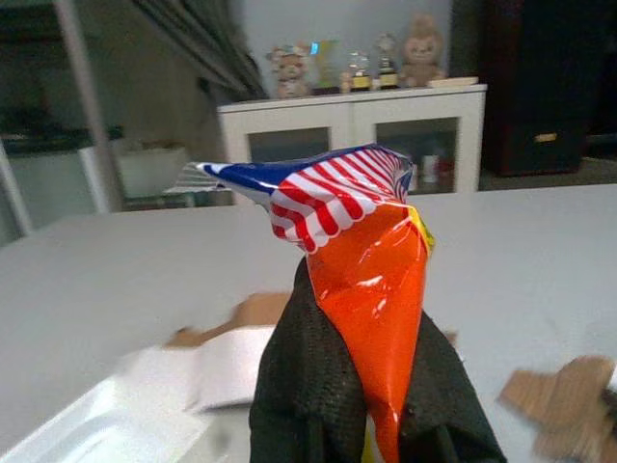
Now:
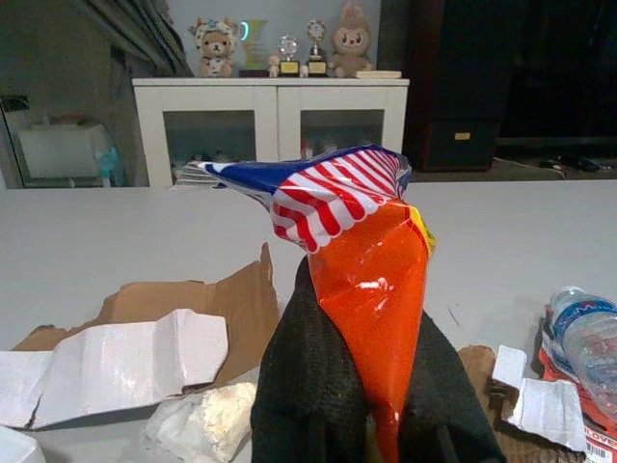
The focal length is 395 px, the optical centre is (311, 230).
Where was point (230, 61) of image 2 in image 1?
[305, 81]
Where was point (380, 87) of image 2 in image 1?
[454, 94]
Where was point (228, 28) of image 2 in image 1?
[301, 51]
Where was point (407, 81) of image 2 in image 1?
[483, 86]
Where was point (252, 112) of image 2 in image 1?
[326, 129]
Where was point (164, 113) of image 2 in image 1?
[246, 135]
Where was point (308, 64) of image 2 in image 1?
[379, 77]
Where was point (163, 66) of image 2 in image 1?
[243, 91]
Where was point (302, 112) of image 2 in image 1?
[374, 125]
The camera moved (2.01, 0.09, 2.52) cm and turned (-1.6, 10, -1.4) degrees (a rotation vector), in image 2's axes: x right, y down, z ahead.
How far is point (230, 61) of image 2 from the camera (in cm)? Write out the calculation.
In image 1: (305, 81)
Lens distortion: small
Without the rotation = (305, 81) rotated by (1.6, -10, 1.4) degrees = (239, 65)
Disparity in x = 239 - 230 = 9 px, too small to triangulate
Estimated depth ~ 120.5 cm
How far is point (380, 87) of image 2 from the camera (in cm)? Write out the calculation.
In image 1: (454, 94)
Lens distortion: small
Without the rotation = (454, 94) rotated by (1.6, -10, 1.4) degrees = (384, 91)
Disparity in x = 384 - 380 = 4 px, too small to triangulate
Estimated depth ~ 104.7 cm
